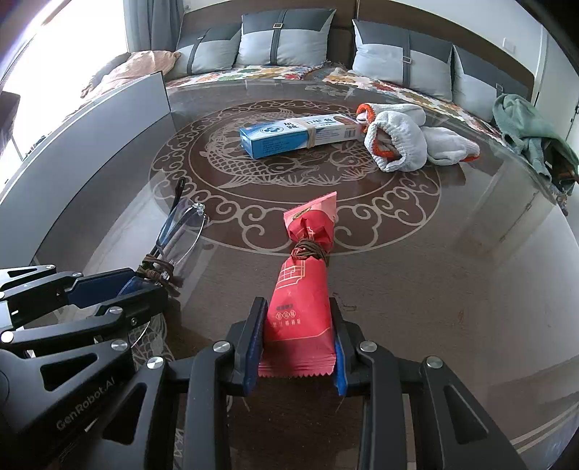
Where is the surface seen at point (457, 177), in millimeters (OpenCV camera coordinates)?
(211, -91, 219)

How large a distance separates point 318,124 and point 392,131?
0.083 metres

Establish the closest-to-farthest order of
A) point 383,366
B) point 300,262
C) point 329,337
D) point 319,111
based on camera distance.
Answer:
point 383,366 → point 329,337 → point 300,262 → point 319,111

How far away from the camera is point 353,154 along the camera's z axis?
0.229 meters

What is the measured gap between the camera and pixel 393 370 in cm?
6.3

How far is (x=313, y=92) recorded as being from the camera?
0.383 m

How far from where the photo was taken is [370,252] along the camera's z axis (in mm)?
154

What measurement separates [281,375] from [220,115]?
1.207 ft

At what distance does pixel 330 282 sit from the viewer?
14.0 centimetres

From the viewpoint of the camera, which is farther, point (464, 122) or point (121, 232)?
point (464, 122)

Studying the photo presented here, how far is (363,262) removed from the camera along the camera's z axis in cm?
14.9

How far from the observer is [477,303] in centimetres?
12.6

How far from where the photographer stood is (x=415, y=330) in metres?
0.120

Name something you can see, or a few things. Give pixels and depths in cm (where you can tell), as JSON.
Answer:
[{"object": "green cloth", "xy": [532, 133]}, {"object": "red snack packet", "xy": [302, 289], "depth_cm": 10.2}]

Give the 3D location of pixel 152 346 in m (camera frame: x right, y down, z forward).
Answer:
(-0.090, 0.062, 0.111)

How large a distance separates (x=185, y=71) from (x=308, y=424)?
1666 millimetres

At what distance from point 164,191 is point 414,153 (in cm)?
25.5

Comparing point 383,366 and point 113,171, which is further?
point 113,171
